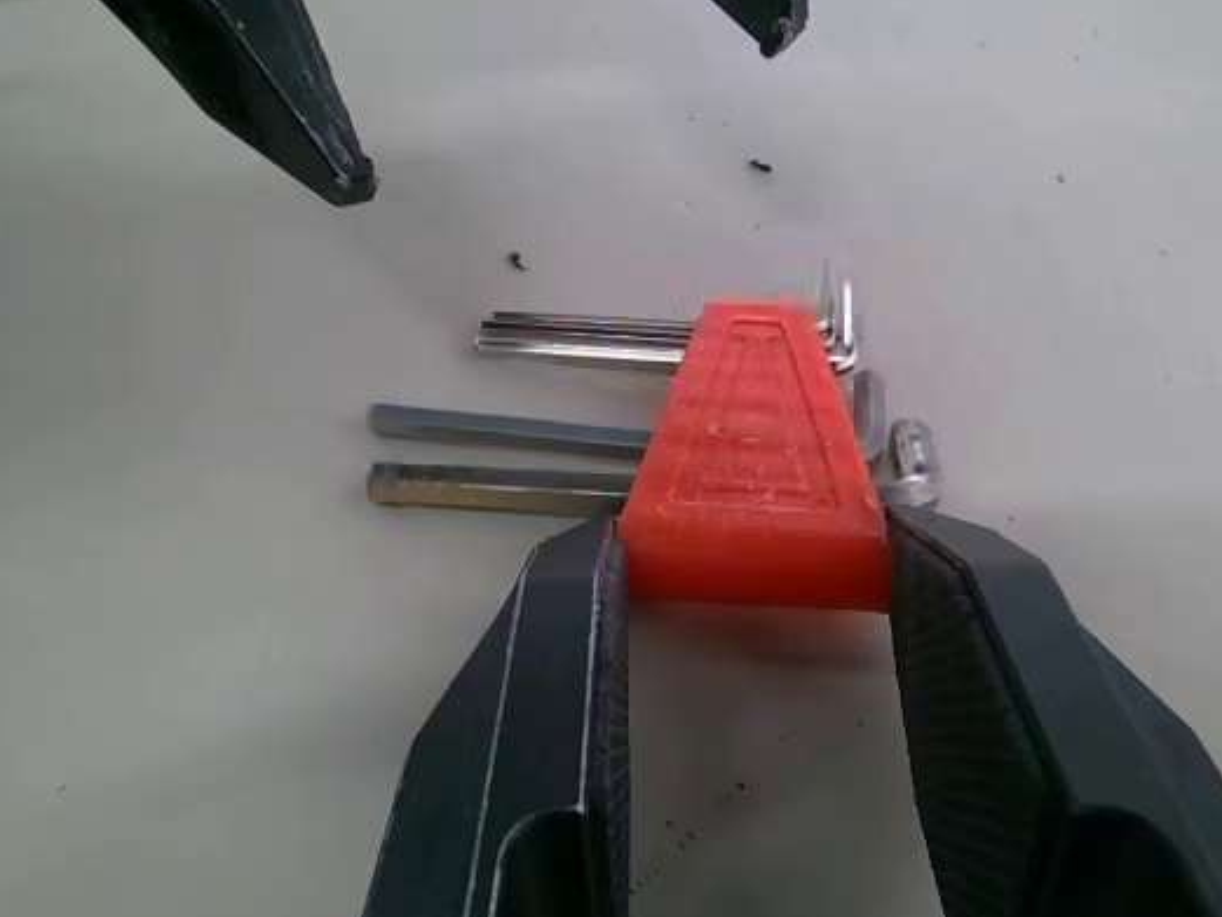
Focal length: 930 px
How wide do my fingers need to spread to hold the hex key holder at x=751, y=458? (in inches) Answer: 0.9
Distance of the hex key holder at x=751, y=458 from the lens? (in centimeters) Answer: 9.9
